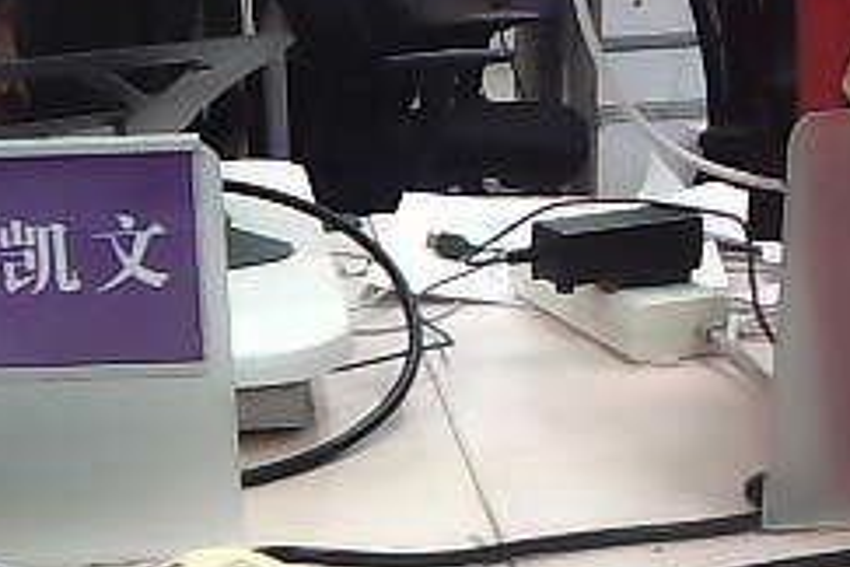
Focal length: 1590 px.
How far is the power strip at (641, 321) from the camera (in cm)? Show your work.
Actual size ≈ 9.2 cm
Edges: (559, 316), (726, 327)
Size in the image = √((726 − 559)² + (327 − 316)²) = 167 px
Depth = focal length × actual size ÷ size in the image = 1590 × 9.2 ÷ 167 = 87.6 cm
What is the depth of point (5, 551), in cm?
63.1
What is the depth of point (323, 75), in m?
3.38
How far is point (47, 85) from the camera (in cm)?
83.8
